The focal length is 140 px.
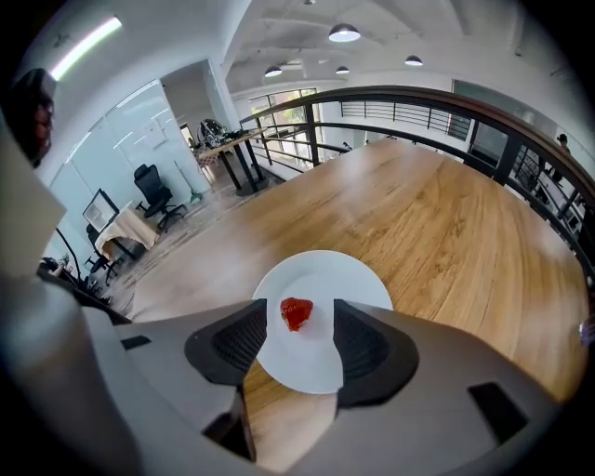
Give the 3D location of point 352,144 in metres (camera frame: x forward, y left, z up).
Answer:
(5.258, -2.357, 3.958)

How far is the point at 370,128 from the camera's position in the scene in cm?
71.1

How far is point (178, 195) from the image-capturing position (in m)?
1.976

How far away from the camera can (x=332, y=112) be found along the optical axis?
4417 millimetres

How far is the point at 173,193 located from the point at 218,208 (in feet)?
3.635

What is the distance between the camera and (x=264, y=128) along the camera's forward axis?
1.309 metres

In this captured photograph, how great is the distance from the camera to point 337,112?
176.31 inches

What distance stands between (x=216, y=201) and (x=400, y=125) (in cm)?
553.0

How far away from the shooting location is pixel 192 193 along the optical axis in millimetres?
2119

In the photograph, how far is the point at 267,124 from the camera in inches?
166.28

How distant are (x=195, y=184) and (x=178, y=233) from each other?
3.140ft

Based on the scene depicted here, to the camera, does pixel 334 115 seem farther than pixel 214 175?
Yes

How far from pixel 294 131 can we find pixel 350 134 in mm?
2427

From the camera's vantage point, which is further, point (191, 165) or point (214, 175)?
point (214, 175)

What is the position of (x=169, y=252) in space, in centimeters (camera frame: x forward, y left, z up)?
(145.7, 168.5, -21.9)

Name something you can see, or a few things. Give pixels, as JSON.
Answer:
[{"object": "wooden table", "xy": [446, 233]}, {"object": "black railing", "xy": [521, 140]}, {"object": "small red strawberry", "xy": [296, 313]}, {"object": "round white plate", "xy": [321, 363]}]

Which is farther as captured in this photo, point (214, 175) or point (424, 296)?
point (214, 175)

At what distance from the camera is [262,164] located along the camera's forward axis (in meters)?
2.153
